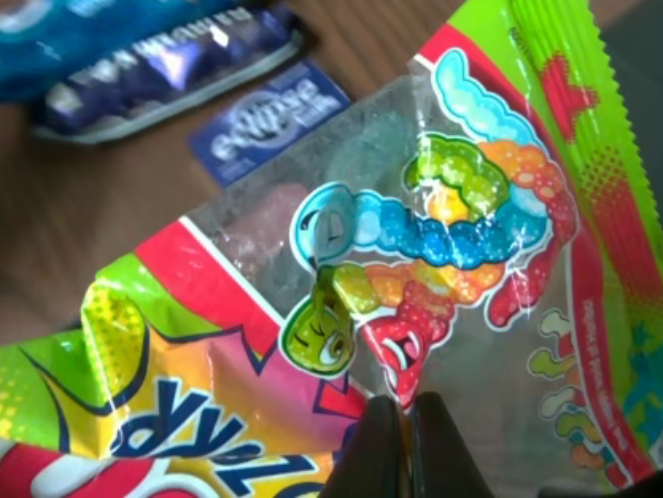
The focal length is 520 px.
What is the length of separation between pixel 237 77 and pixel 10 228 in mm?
135

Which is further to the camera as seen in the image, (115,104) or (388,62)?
(388,62)

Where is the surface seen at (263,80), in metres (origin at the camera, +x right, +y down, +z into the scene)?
(-0.037, -0.095, 0.297)

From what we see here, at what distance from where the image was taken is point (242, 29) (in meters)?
0.279

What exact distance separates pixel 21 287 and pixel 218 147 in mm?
113

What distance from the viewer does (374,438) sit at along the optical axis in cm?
7.7

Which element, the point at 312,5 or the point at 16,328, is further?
the point at 312,5

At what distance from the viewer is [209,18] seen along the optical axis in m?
0.284

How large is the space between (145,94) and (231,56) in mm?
48

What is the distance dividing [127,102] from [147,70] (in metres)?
0.019

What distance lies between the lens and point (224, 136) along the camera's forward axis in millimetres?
261

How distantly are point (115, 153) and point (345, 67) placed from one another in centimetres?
13.3

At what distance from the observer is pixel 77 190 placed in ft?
0.912

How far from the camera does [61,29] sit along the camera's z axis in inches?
10.47

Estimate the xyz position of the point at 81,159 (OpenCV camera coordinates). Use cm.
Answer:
(-12.8, -4.6, 28.4)

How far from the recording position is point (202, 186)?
0.904 feet

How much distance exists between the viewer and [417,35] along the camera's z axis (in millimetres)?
307

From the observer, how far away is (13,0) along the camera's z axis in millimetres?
321

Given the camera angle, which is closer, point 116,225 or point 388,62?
point 116,225

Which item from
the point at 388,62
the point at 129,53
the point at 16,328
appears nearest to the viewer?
the point at 16,328

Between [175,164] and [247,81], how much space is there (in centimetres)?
6.2

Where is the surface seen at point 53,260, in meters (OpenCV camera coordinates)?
(-0.132, 0.005, 0.265)

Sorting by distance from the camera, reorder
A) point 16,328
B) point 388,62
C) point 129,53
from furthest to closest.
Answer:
point 388,62 > point 129,53 > point 16,328
